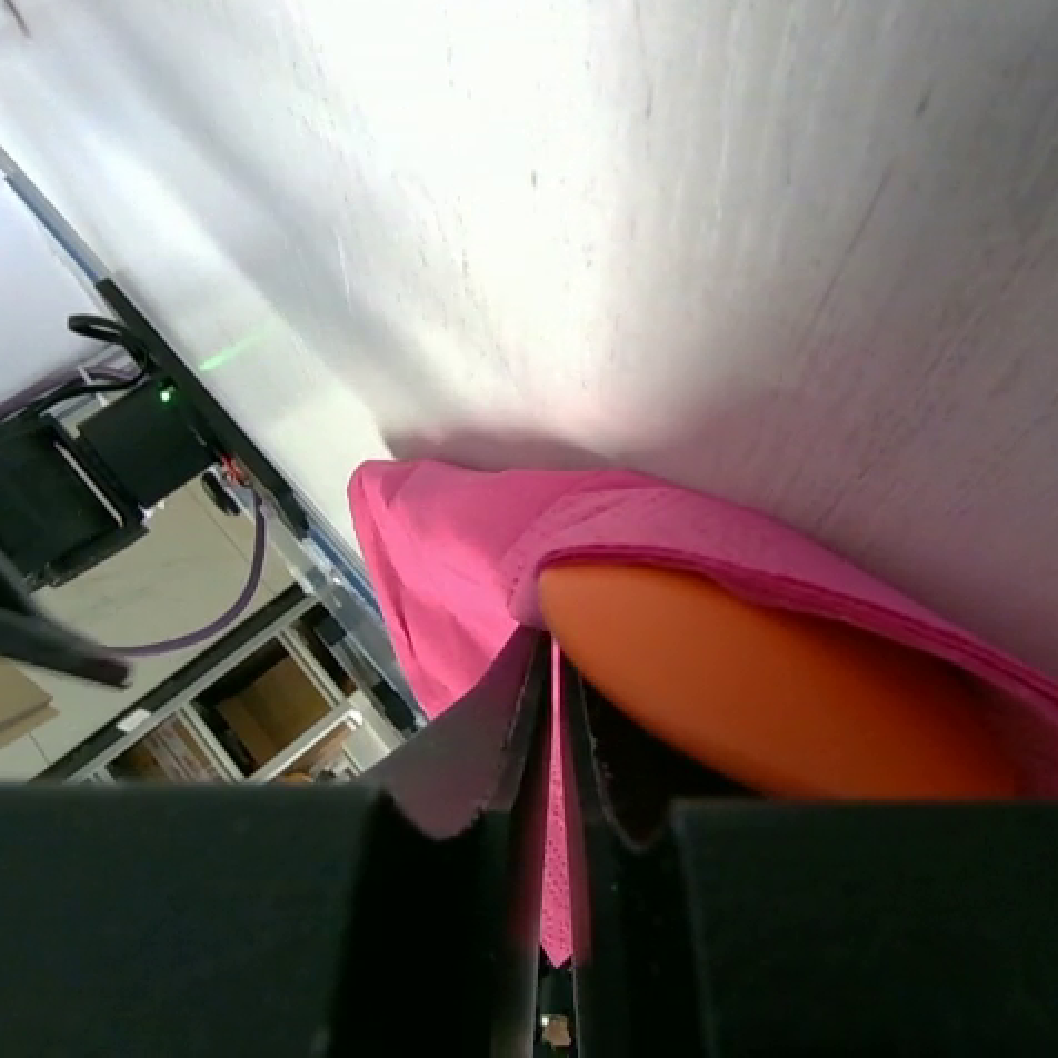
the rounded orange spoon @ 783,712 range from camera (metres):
0.079
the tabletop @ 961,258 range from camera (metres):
0.058
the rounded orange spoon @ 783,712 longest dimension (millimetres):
48
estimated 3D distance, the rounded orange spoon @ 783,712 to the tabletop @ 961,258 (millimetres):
42
